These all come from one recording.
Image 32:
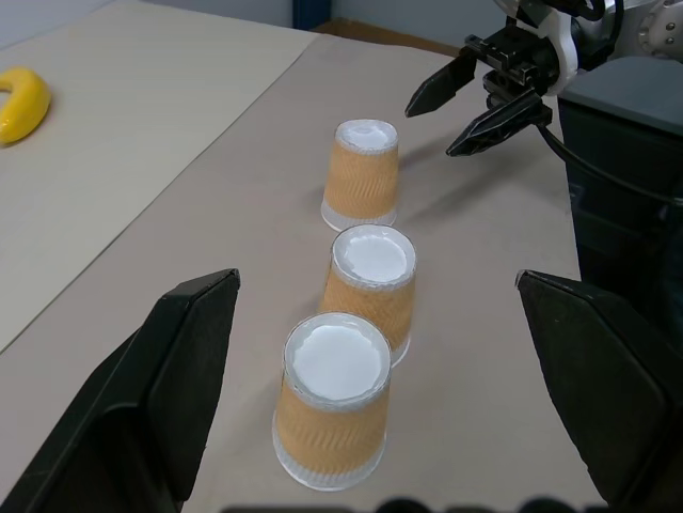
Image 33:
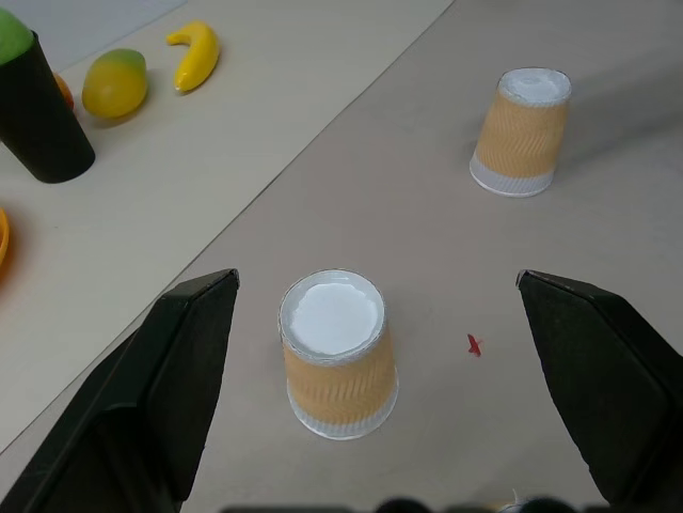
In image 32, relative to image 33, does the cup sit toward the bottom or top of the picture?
bottom

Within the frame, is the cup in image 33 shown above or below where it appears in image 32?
above

